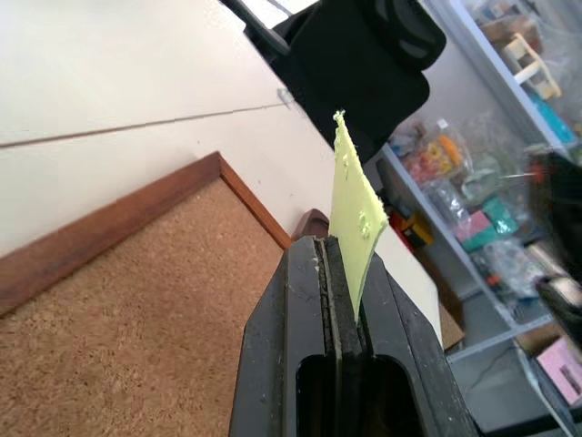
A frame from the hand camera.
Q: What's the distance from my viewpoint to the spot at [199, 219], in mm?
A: Its depth is about 227 millimeters.
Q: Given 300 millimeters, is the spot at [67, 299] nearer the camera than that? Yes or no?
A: Yes
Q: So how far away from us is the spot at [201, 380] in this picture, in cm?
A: Depth: 16.4 centimeters.
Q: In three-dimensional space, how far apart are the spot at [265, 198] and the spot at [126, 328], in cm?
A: My estimate is 19.8 centimeters.
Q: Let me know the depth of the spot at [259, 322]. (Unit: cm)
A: That's 6.7 centimeters.
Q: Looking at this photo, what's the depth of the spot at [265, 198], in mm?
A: 332 millimeters from the camera.
